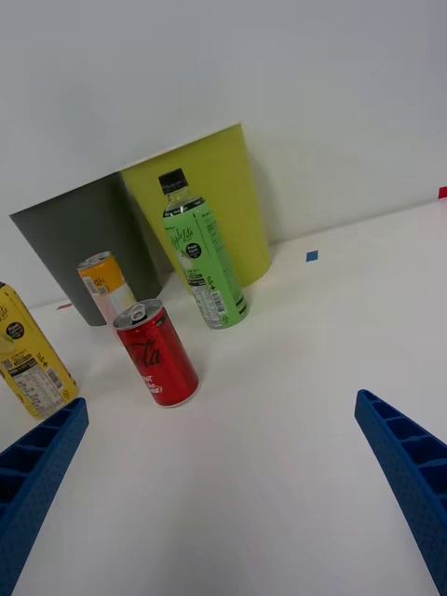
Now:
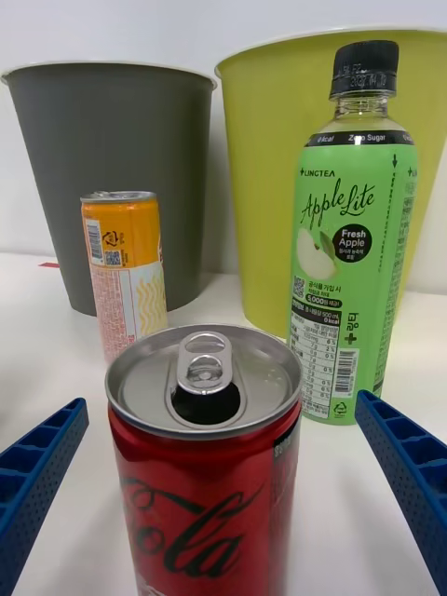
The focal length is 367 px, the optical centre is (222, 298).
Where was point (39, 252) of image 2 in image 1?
[54, 301]
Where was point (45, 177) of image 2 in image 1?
[49, 259]
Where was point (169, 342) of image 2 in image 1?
[128, 311]
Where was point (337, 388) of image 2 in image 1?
[219, 310]
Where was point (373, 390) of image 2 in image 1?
[237, 305]
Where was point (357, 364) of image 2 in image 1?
[221, 297]
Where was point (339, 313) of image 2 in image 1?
[202, 279]
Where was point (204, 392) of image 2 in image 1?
[137, 319]
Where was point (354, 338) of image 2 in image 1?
[214, 287]
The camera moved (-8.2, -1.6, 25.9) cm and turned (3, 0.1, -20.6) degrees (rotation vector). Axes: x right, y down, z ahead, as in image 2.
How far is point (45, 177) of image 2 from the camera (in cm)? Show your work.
Match in image 1: (49, 259)
Lens distortion: small
Without the rotation = (49, 259) rotated by (-3, -0.1, 20.6) degrees = (71, 220)
Parallax in y = 220 − 177 = 43 px
Pixels from centre = 220 − 298 = -78 px
Depth = (focal length × move down − pixels from centre × move ahead) ÷ parallax = (367 × (-1.6) − (-78) × 25.9) ÷ 43 = (-587.2 − (-2020.2)) ÷ 43 = 1433 ÷ 43 = 33.3 cm
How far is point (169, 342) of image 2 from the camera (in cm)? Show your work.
Match in image 1: (128, 311)
Lens distortion: small
Without the rotation = (128, 311) rotated by (-3, -0.1, 20.6) degrees = (125, 296)
Parallax in y = 296 − 342 = -46 px
Pixels from centre = 296 − 298 = -2 px
Depth = (focal length × move down − pixels from centre × move ahead) ÷ parallax = (367 × (-1.6) − (-2) × 25.9) ÷ (-46) = (-587.2 − (-51.8)) ÷ (-46) = -535.4 ÷ (-46) = 11.6 cm
